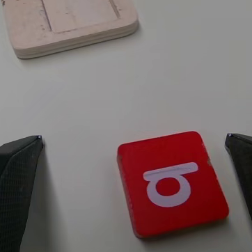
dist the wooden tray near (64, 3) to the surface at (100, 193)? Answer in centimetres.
About 9.0 centimetres.
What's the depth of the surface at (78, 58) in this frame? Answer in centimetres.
11.9 centimetres or so.
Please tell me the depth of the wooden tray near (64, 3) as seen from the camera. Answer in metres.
I'd say 0.127 metres.
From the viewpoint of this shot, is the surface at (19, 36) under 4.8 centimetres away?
Nope
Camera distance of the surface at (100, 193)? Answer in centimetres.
Around 9.6 centimetres.
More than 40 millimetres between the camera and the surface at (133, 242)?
Yep
